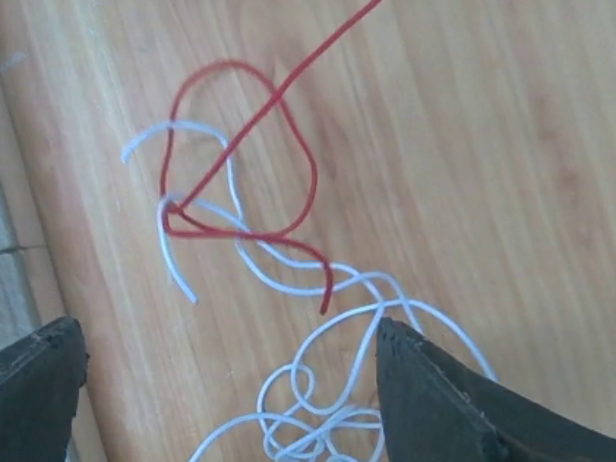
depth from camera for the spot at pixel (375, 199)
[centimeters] It's roughly 22.8 cm from the lens.
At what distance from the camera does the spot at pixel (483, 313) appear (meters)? Maybe 0.228 m.
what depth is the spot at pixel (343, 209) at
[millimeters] Looks like 228 mm.
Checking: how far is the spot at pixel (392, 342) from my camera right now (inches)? Roughly 5.1 in.
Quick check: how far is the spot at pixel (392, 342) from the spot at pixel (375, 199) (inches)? It comes to 4.1 in.
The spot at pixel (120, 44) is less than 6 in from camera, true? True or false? False.
